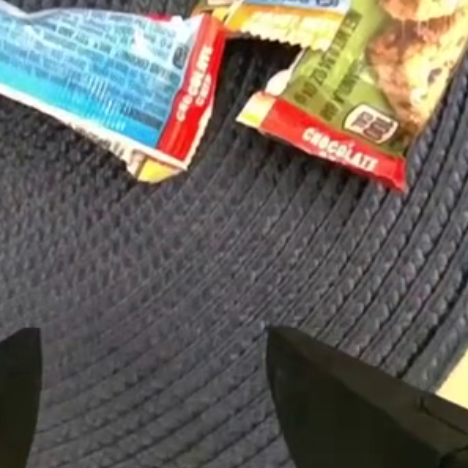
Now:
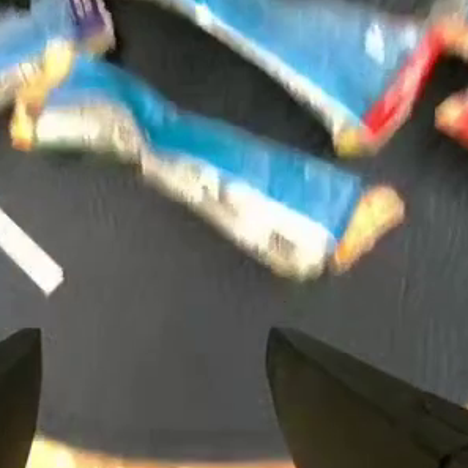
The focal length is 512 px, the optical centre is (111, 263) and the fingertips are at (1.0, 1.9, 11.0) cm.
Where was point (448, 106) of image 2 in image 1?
[251, 103]
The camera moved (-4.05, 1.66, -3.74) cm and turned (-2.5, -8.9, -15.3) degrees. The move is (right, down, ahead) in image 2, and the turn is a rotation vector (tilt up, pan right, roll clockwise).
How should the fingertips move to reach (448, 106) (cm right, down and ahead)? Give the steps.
In image 1: (251, 103)
Lens distortion: small
With the camera's turn undone = (251, 103) rotated by (2.5, 8.9, 15.3) degrees = (387, 125)
Disparity in x = 387 - 448 = -61 px
Pixels from centre = 387 - 111 = 276 px
Depth = (focal length · move right - pixels from centre · move ahead) / disparity = (512 · (-4.05) - 276 · (-3.74)) / (-61) = (-2073.6 - (-1032.24)) / (-61) = -1041.36 / (-61) = 17.1 cm
Right of the camera ≈ 11.5 cm
Down from the camera ≈ -5.3 cm
From the fingertips = (right, down, depth) - fingertips = (11.5, -5.3, 17.1) - (1.0, 1.9, 11.0) = (10.5, -7.2, 6.1) cm
Is that point where the fingertips would close? no
